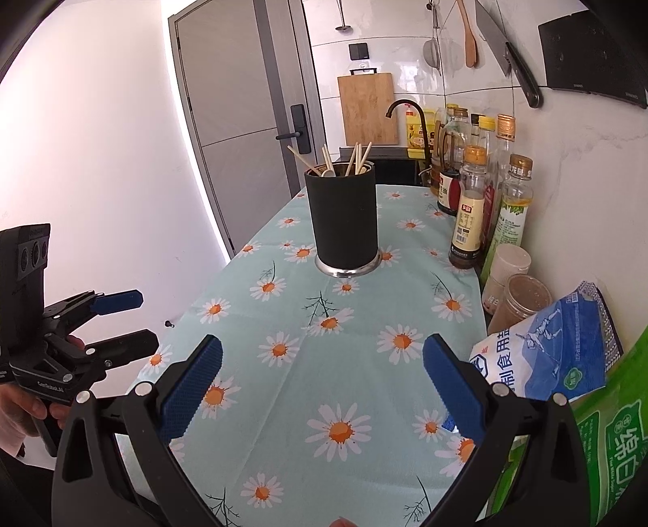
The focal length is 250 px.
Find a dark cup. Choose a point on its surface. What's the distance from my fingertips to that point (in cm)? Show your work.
Where the fingertips would meet: at (323, 337), depth ~ 12.9 cm
Dark cup: at (343, 204), depth ~ 34.2 cm
Forward = object depth - fingertip depth = 34.2 - 12.9 = 21.3 cm
Right of the fingertips ~ 3.0 cm
Down from the fingertips ~ -12.8 cm
Straight-line distance = sqrt(forward**2 + right**2 + down**2) = sqrt(21.3**2 + 3.0**2 + (-12.8)**2) = 25.0 cm
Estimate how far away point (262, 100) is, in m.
1.111
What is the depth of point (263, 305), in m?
0.381
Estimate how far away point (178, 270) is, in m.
1.499
